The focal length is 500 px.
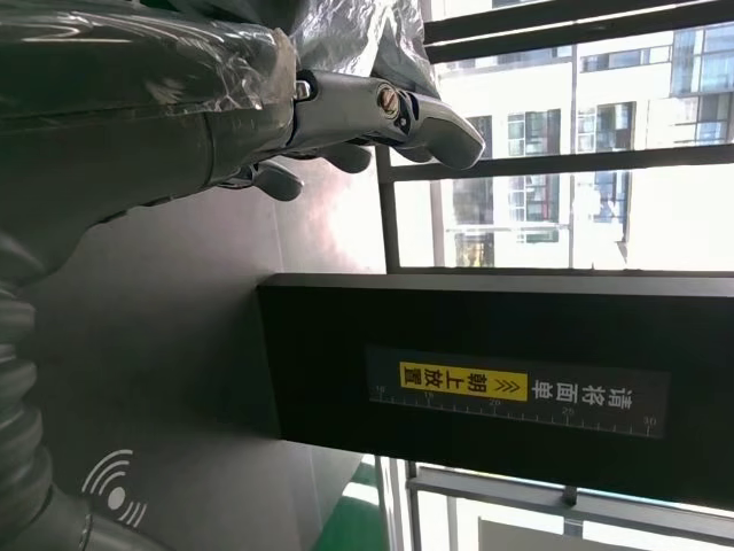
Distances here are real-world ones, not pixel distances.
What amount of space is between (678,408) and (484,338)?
4.85 inches

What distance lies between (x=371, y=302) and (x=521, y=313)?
0.11 meters

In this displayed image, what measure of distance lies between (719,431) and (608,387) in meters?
0.07

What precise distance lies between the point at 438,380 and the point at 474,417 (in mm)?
36

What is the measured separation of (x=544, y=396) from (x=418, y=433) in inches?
3.92

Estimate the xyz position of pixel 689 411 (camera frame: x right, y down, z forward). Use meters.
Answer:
(0.198, 0.084, 0.304)

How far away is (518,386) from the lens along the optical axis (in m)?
0.34

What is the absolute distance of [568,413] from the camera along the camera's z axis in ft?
1.09

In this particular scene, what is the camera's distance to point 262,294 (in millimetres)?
401

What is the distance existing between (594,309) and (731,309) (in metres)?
0.07

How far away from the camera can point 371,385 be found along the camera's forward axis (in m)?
0.38

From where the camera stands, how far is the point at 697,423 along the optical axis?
0.30 meters

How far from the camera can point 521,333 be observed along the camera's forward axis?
0.33 meters

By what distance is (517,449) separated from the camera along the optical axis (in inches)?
13.86

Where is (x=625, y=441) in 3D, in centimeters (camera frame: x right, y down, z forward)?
(16.9, 10.9, 32.3)

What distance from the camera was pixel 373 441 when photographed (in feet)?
1.30

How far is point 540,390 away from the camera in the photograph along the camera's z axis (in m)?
0.34

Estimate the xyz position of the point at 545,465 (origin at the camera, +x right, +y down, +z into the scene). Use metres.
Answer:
(0.126, 0.134, 0.348)
